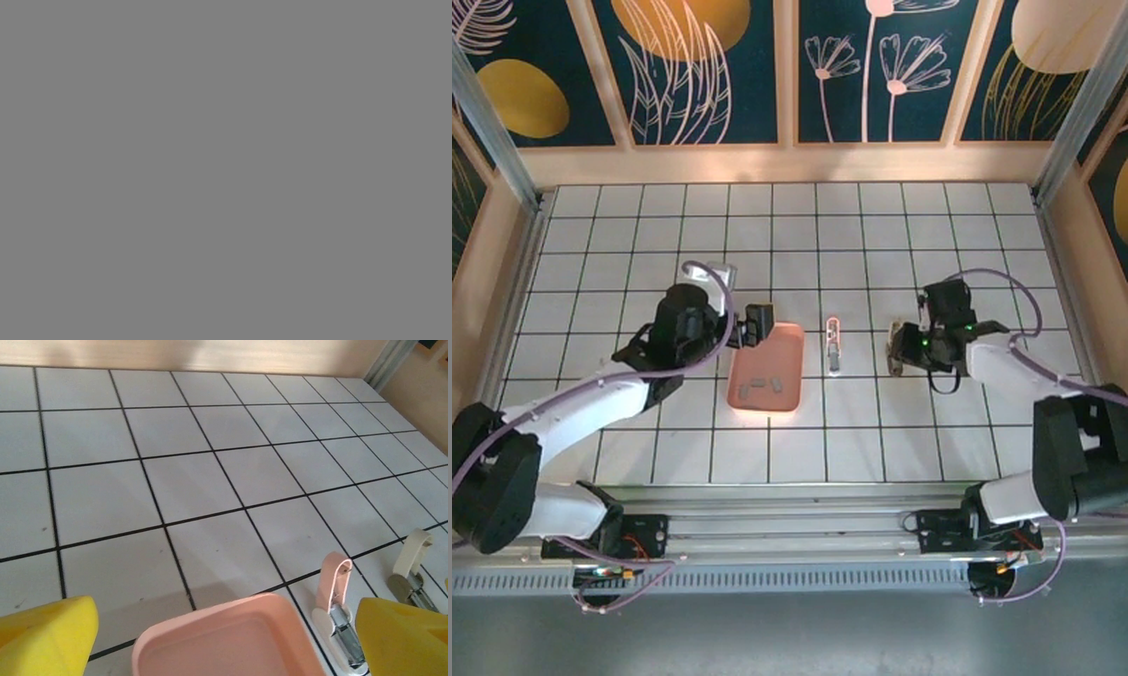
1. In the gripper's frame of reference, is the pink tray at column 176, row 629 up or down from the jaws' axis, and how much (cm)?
down 10.8 cm
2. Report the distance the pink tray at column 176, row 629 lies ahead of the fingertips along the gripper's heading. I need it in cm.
8.2 cm
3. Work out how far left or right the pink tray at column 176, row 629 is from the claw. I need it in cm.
left 3.8 cm
